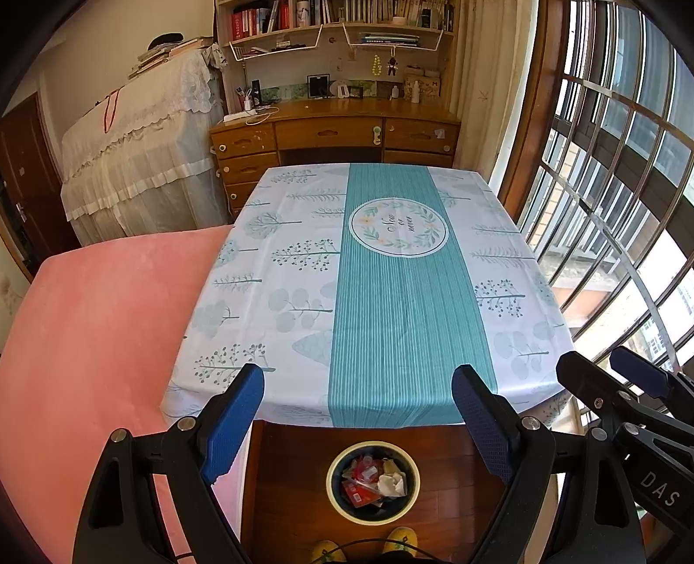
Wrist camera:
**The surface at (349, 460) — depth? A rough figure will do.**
approximately 69 cm

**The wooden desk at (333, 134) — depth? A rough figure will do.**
approximately 110 cm

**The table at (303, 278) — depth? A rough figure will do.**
approximately 45 cm

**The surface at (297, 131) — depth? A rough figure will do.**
approximately 109 cm

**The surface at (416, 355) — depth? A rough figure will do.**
approximately 35 cm

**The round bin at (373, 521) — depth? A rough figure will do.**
approximately 47 cm

